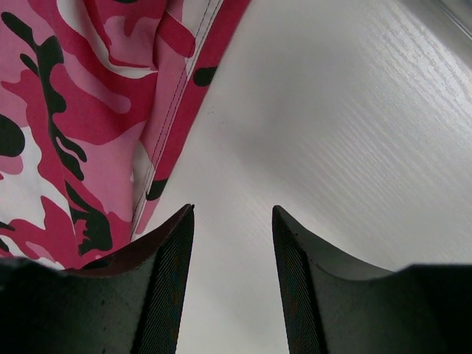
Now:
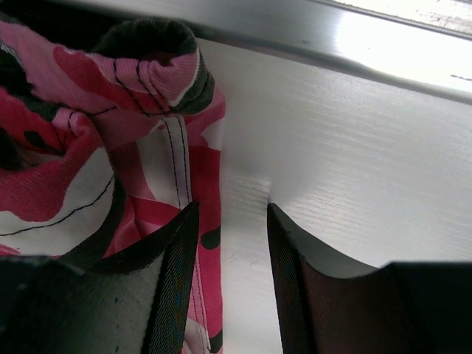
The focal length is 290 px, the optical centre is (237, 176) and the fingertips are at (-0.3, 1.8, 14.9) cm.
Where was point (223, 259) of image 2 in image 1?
[203, 106]
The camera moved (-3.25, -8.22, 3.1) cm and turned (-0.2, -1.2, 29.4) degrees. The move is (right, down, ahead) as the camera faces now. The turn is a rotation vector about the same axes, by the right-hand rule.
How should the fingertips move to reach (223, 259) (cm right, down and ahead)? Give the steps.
Same point in image 1: (203, 106)
Lens distortion: small
Without the rotation = (203, 106) rotated by (0.2, 1.2, -29.4) degrees = (179, 129)
Shift in y = 129 - 259 = -130 px
Pixels from centre = 129 - 176 = -47 px
Depth = (focal length * move down - pixels from centre * move ahead) / shift = (290 * (-8.22) - (-47) * 3.1) / (-130) = (-2383.8 - (-145.7)) / (-130) = -2238.1 / (-130) = 17.2 cm
Right of the camera = (x - centre x) * depth / focal length = (223 - 237) * 17.2 / 290 = -0.8 cm
Down from the camera = (y - centre y) * depth / focal length = (259 - 176) * 17.2 / 290 = 4.9 cm
From the fingertips = (right, down, depth) - fingertips = (-0.8, 4.9, 17.2) - (-0.3, 1.8, 14.9) = (-0.5, 3.1, 2.3) cm
If I closed now, would that point be between the fingertips? no
